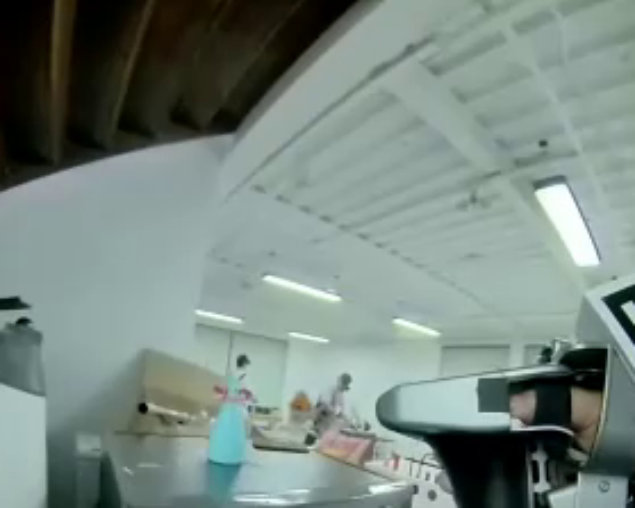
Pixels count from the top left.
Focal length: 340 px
How far back from the lens is pixel (531, 160) (m)?
It's roughly 2.22 meters from the lens.
Depth check: which is nearer the camera, pixel (385, 192) or pixel (281, 324)?
Looks like pixel (385, 192).
Pixel (217, 468) or pixel (413, 345), farther from camera?
Pixel (413, 345), I'd say.
what is distance of pixel (128, 249) to the camera
Measure in m.
1.75 meters, roughly.
Estimate, in the real 3D scene, the distance from pixel (281, 324) to pixel (413, 345). Measure in m.
Roughly 2.30 meters.
What's the camera's distance to pixel (572, 288) (m)?
3.67 meters from the camera.
